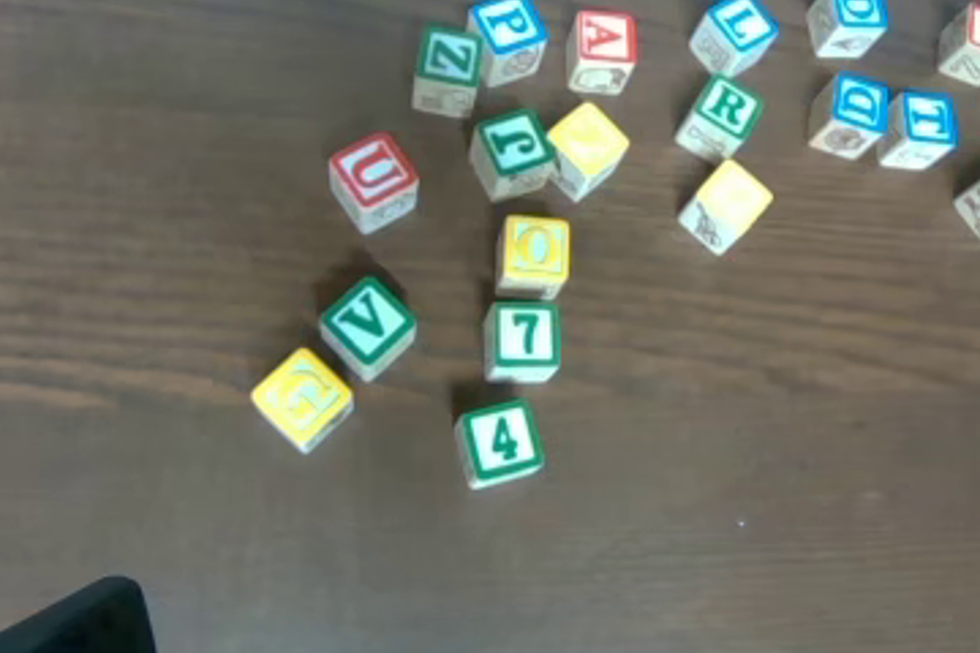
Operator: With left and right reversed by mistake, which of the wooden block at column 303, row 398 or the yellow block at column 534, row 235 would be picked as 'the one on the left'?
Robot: The yellow block.
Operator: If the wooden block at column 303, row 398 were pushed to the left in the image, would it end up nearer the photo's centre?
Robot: No.
